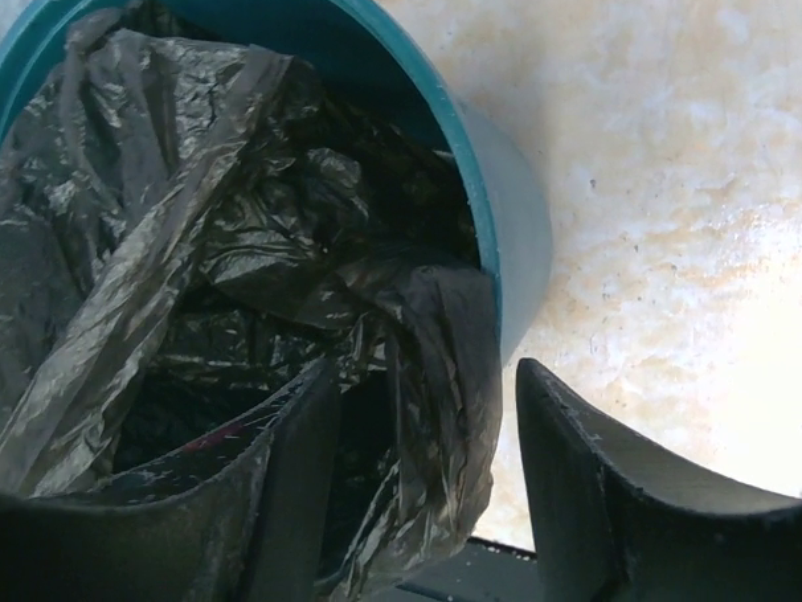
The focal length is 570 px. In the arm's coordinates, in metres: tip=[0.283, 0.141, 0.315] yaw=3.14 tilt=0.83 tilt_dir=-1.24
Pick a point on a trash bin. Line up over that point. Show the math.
Trash bin: pixel (291, 9)
Going straight down, the gripper lands at: (438, 360)
Gap right in the picture ~ -0.080 m
Gap up in the picture ~ 0.121 m
Picture right, in the arm's axes = (cos(yaw), sin(yaw)) = (cos(3.14), sin(3.14)) = (-1.000, 0.002)
Picture up, in the arm's axes = (-sin(yaw), cos(yaw)) = (-0.002, -1.000)
Move = gap right * picture right + gap up * picture up = -0.080 * (-1.000, 0.002) + 0.121 * (-0.002, -1.000) = (0.080, -0.121) m
New position = tip + move = (0.283, 0.141) + (0.080, -0.121) = (0.363, 0.020) m
Distance to move = sqrt(0.080**2 + (-0.121)**2) = 0.145 m
Lined up before moving (within 0.02 m)? 0.145 >= 0.02, so no
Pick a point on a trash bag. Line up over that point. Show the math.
Trash bag: pixel (183, 177)
Going straight down, the gripper lands at: (438, 360)
Gap right in the picture ~ -0.060 m
Gap up in the picture ~ 0.049 m
Picture right, in the arm's axes = (cos(yaw), sin(yaw)) = (cos(3.14), sin(3.14)) = (-1.000, 0.002)
Picture up, in the arm's axes = (-sin(yaw), cos(yaw)) = (-0.002, -1.000)
Move = gap right * picture right + gap up * picture up = -0.060 * (-1.000, 0.002) + 0.049 * (-0.002, -1.000) = (0.060, -0.049) m
New position = tip + move = (0.283, 0.141) + (0.060, -0.049) = (0.343, 0.092) m
Distance to move = sqrt(0.060**2 + (-0.049)**2) = 0.077 m
Lined up before moving (within 0.02 m)? 0.077 >= 0.02, so no
